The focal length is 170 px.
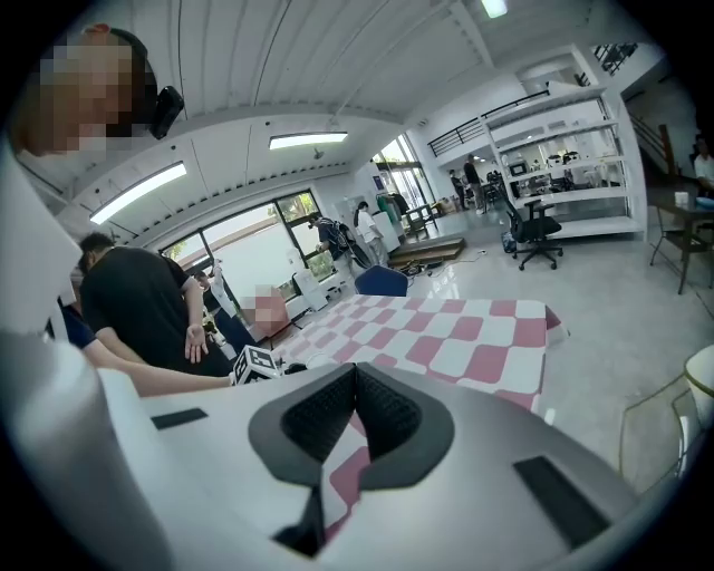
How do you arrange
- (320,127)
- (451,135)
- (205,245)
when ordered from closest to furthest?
(320,127) < (205,245) < (451,135)

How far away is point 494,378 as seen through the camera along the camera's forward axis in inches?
8.23

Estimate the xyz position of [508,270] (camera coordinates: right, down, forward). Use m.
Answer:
(1.871, -0.135, 1.667)

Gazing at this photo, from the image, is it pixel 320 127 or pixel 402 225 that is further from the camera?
pixel 402 225

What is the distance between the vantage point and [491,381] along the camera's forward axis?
20.7 cm

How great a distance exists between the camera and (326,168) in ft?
11.735

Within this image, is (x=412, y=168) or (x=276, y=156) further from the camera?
(x=412, y=168)

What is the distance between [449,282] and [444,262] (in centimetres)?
74.4

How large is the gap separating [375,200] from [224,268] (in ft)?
12.767

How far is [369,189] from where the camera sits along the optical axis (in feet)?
13.992

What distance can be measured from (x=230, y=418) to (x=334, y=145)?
389.8cm

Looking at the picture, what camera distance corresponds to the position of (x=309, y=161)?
9.864ft

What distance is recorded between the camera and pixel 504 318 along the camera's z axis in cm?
30.2

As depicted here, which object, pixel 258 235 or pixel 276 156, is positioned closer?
pixel 276 156

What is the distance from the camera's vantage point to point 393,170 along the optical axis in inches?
174.58

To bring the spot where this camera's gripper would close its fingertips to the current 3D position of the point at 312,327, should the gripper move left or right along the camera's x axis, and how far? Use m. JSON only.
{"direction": "left", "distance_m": 0.192}

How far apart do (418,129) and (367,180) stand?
108.78 inches

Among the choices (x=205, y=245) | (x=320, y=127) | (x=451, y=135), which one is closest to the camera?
(x=320, y=127)

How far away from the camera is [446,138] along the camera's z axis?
4.092 meters

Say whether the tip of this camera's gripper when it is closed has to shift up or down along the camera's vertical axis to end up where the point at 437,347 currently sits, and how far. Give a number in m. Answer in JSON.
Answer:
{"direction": "down", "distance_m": 0.094}

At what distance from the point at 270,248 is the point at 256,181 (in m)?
1.406

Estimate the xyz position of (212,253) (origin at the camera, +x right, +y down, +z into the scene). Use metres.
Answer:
(-2.819, -0.540, 2.677)

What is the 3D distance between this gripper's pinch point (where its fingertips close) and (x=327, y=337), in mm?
523

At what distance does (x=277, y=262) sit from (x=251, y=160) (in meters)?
2.015

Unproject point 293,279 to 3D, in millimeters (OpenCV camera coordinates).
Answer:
(-1321, -41, 3410)

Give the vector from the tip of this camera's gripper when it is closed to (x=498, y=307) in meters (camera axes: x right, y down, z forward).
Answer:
(0.354, 0.011, 0.234)

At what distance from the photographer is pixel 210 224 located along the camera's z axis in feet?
8.584
